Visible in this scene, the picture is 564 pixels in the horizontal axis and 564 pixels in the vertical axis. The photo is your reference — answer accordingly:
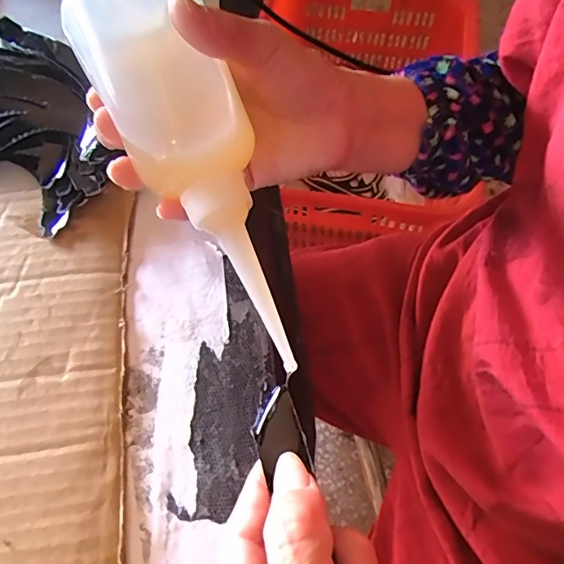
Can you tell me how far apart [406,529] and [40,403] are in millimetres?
294

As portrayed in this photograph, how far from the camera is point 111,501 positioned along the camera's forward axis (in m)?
0.228

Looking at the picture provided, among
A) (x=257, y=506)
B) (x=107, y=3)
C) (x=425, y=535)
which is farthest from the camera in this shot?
(x=425, y=535)

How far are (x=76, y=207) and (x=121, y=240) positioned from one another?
0.035 m

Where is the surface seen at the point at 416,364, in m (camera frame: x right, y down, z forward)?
(0.110, 0.068, 0.403)

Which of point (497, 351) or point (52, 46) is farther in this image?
point (52, 46)

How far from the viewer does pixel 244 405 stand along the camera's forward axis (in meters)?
0.257

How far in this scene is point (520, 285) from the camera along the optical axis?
0.329m

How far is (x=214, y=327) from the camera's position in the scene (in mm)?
278

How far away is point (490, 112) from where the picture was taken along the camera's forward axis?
1.016 feet

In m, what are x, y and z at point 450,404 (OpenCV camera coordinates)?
(0.124, 0.091, 0.365)

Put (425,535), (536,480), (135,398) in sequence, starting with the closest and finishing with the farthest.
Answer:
(135,398), (536,480), (425,535)

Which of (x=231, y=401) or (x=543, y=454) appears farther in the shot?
(x=543, y=454)

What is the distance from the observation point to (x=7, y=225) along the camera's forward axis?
1.007 feet

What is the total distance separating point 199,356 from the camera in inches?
10.58

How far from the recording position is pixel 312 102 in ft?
0.813

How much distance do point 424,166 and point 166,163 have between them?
0.589ft

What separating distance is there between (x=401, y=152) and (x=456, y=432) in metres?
0.203

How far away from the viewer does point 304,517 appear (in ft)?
0.494

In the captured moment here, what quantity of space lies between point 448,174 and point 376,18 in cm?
106.6

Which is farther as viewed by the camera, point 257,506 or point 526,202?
point 526,202

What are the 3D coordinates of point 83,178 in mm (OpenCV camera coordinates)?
(-129, -68, 315)

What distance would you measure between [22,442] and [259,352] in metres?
0.126
